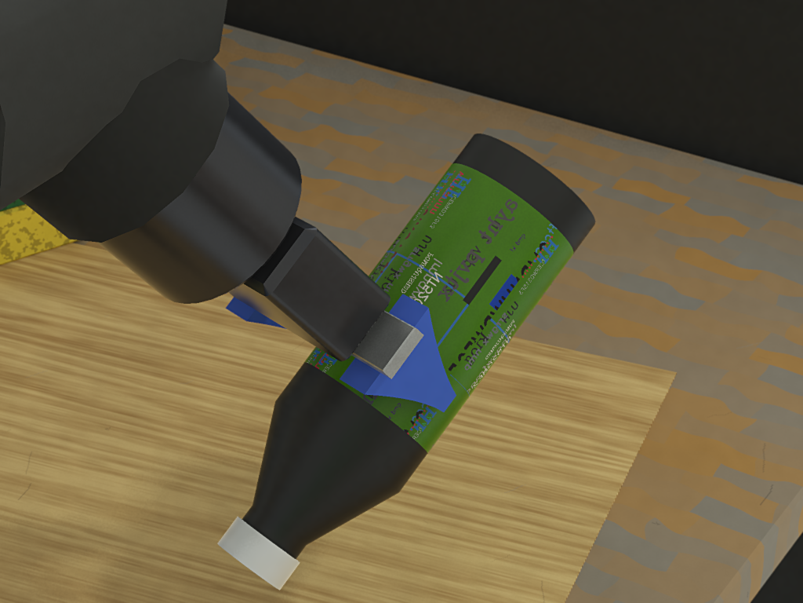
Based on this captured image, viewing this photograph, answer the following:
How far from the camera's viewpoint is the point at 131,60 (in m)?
0.60

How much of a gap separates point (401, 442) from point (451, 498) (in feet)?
0.46

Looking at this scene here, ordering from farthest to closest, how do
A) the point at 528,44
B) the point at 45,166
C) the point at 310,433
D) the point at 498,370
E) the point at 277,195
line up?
the point at 528,44 → the point at 498,370 → the point at 310,433 → the point at 277,195 → the point at 45,166

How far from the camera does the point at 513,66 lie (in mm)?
1212

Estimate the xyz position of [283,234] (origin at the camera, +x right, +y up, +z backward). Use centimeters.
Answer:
(-4.0, 2.3, -66.5)

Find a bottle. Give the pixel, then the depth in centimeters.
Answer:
[476,308], 73.7 centimeters

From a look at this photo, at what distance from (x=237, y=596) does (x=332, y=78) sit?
506 mm

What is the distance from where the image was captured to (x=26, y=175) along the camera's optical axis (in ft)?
1.89

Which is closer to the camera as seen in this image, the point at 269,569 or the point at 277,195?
the point at 277,195

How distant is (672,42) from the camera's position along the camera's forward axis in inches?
44.93

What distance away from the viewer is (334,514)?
73.9 centimetres

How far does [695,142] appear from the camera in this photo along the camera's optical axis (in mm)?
1163

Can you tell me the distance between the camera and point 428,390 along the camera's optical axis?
71.7cm

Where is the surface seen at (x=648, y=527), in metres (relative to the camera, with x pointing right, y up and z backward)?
(0.108, -0.099, -0.854)

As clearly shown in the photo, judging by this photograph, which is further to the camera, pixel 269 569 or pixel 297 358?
pixel 297 358

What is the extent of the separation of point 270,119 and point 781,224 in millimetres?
319

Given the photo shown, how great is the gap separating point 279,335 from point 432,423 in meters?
0.25

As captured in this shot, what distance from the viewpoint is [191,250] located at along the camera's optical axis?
2.134ft
